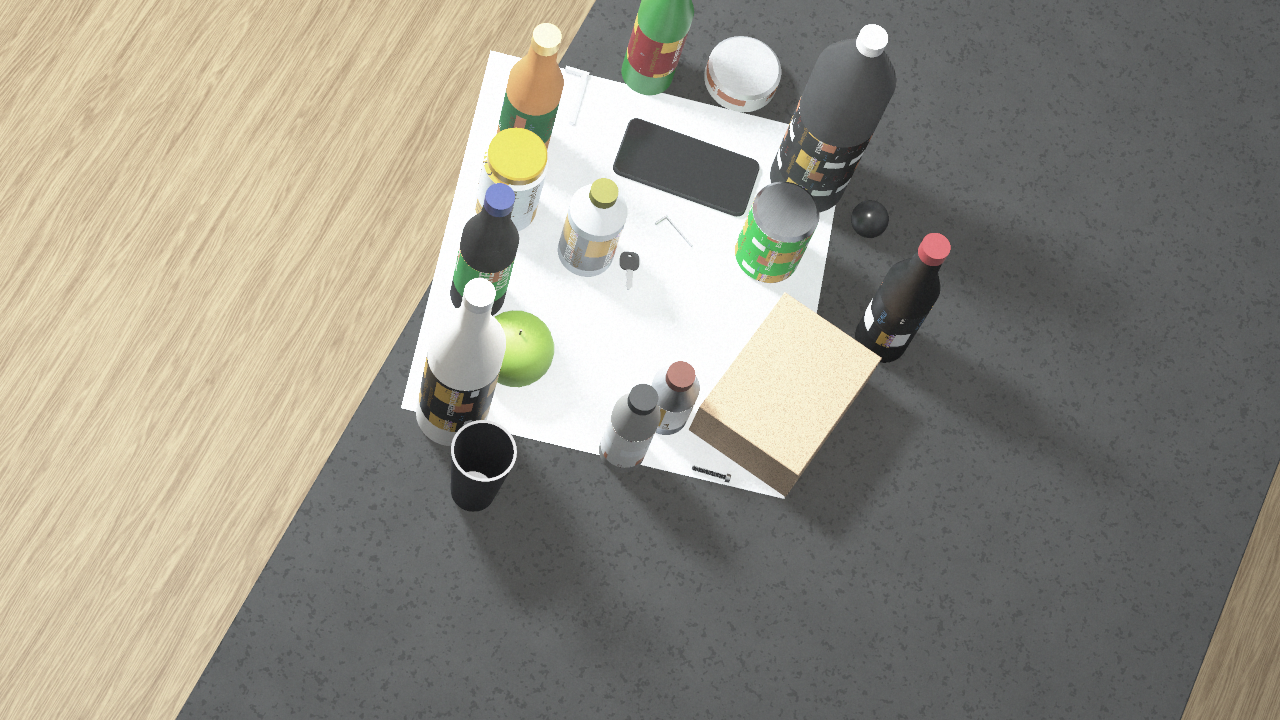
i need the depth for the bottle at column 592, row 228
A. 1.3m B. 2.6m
B
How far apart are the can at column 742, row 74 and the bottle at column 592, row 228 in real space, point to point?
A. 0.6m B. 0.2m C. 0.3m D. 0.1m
C
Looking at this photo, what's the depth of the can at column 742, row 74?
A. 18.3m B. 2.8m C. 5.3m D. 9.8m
B
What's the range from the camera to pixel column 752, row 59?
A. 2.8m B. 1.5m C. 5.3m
A
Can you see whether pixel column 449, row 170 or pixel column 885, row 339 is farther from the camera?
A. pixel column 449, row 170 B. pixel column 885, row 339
A
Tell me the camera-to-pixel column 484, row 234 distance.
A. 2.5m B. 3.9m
A
